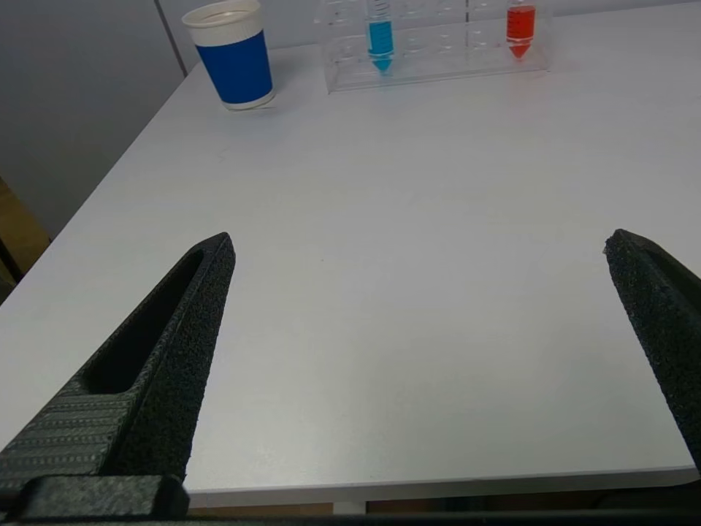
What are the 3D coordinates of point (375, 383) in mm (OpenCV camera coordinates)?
(13, 62, 241)

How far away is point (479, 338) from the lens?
0.249 metres

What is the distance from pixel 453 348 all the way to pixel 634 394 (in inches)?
3.48

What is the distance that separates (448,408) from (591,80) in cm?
38.2

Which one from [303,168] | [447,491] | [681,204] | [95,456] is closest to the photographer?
[95,456]

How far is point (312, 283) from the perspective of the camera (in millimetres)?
302

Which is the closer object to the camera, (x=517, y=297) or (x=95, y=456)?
(x=95, y=456)

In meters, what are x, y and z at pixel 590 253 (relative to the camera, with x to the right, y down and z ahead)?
(0.148, -0.006, 0.278)

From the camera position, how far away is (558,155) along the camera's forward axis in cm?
35.8

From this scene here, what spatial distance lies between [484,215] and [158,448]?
10.93 inches

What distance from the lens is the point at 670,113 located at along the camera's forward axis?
377 millimetres

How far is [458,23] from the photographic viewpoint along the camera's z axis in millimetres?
597

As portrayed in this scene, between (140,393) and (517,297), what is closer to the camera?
(140,393)

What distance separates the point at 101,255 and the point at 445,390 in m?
0.274

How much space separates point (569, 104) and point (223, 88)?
345 mm

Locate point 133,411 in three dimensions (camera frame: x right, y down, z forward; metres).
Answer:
(-0.032, 0.022, 0.073)

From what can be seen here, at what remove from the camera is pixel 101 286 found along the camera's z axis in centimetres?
33.5

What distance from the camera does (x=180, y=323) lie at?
3.58 inches

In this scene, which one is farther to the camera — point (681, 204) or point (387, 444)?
point (681, 204)

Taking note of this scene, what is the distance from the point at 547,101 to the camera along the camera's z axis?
0.425 meters

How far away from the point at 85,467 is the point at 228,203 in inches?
13.15

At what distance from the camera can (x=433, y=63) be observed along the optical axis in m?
0.507

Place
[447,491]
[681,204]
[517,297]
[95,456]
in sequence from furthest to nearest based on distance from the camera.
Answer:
[681,204] > [517,297] > [447,491] > [95,456]
